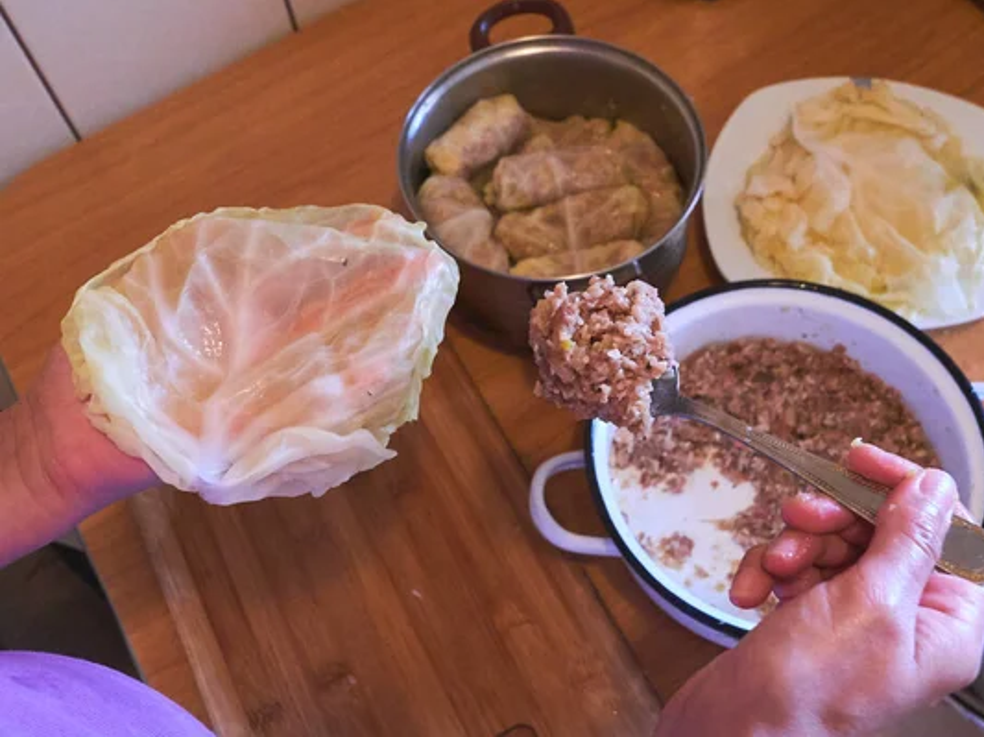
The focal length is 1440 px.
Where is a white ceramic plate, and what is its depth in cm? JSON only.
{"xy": [774, 119], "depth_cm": 91.3}
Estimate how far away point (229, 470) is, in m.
0.68
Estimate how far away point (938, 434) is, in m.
0.79
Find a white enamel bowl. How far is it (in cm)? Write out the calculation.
Pixel: (700, 503)
Opposite edges: (549, 540), (955, 366)
Size in pixels = √((955 − 549)² + (540 − 366)²) = 442 px
Actual size ≈ 24.3 cm
Depth = focal length × actual size ÷ size in pixels = 1440 × 24.3 ÷ 442 = 79.2 cm
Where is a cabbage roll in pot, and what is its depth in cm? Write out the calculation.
Pixel: (575, 222)
Opposite edges: (497, 239), (648, 205)
Size in pixels = √((648 − 497)² + (239 − 205)²) = 155 px
Actual size ≈ 9.2 cm
Depth = focal length × actual size ÷ size in pixels = 1440 × 9.2 ÷ 155 = 85.5 cm
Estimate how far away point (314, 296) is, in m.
0.71
